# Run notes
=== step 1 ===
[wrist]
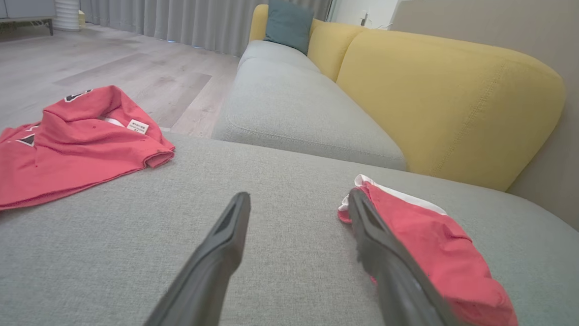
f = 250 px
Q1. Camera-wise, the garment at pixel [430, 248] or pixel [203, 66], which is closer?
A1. the garment at pixel [430, 248]

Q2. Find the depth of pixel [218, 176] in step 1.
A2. 34.5 cm

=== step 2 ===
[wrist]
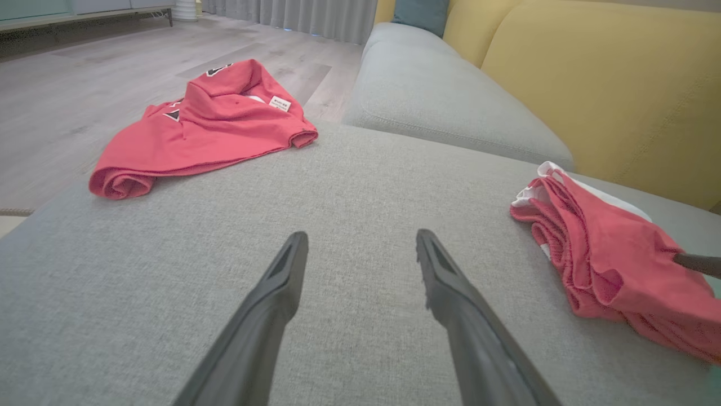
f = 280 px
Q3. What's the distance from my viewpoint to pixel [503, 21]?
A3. 128.1 cm

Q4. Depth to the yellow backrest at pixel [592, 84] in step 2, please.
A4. 68.6 cm

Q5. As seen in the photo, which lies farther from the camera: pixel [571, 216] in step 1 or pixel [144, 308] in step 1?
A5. pixel [571, 216] in step 1

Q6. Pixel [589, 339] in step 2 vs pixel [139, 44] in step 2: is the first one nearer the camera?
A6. yes

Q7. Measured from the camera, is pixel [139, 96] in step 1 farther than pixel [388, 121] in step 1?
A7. yes

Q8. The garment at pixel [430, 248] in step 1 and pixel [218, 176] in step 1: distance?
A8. 27.3 cm

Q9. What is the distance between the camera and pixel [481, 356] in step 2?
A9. 5.9 cm

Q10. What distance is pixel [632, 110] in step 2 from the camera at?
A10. 56.6 cm

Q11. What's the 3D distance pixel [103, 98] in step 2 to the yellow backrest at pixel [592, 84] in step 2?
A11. 178.6 cm

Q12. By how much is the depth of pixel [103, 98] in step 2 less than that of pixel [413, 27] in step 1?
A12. 32.0 cm

